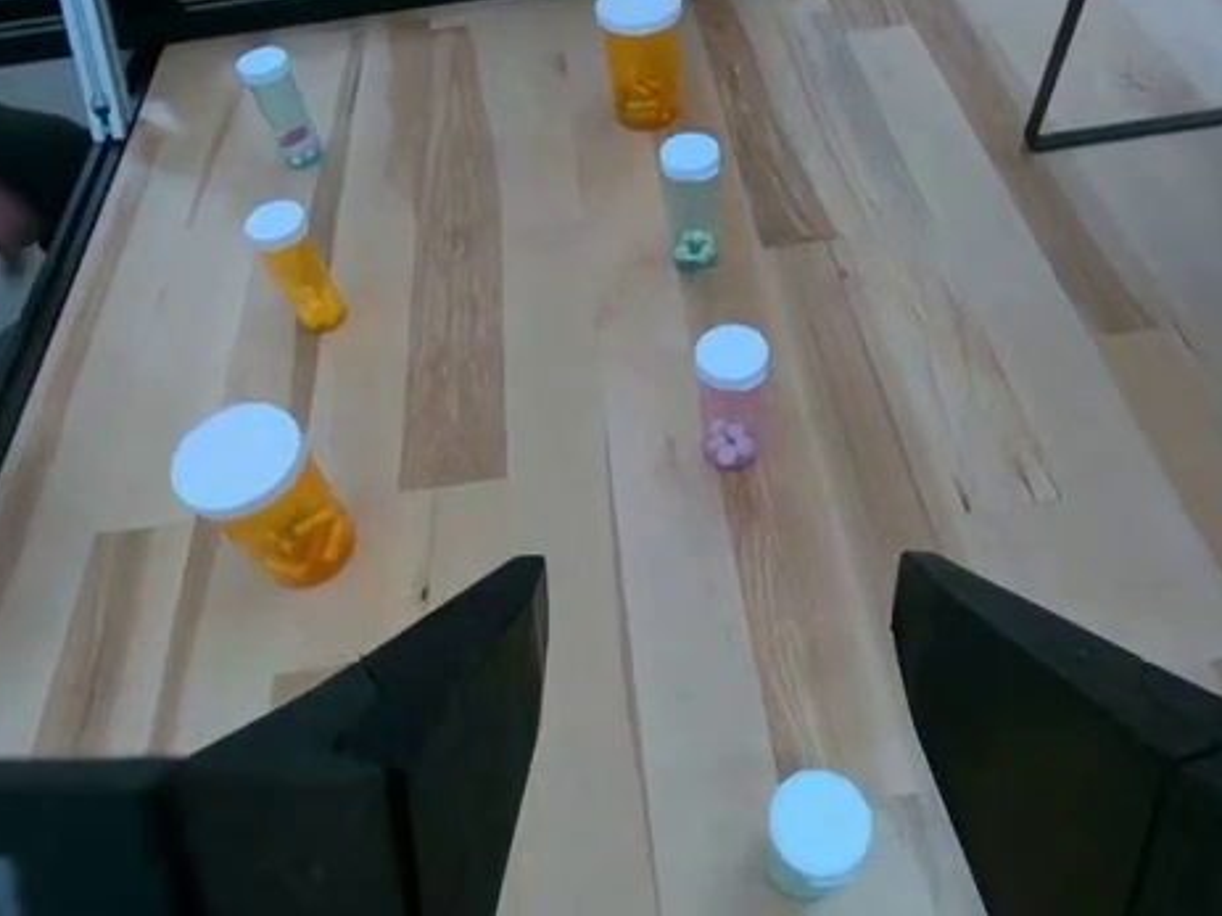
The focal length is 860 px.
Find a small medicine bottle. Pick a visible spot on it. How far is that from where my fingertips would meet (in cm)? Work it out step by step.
Where the fingertips would meet: at (729, 591), depth: about 10.9 cm
Small medicine bottle: at (249, 481), depth: about 29.0 cm
Forward = object depth - fingertip depth = 29.0 - 10.9 = 18.1 cm
Right of the fingertips: about -14.5 cm
Down from the fingertips: about -0.6 cm
Straight-line distance = sqrt(forward^2 + right^2 + down^2) = sqrt(18.1^2 + (-14.5)^2 + (-0.6)^2) = 23.2 cm
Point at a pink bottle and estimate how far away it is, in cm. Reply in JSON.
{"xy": [729, 352], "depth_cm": 31.3}
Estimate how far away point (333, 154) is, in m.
0.505
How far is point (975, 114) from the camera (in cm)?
47.8
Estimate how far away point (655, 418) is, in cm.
37.4
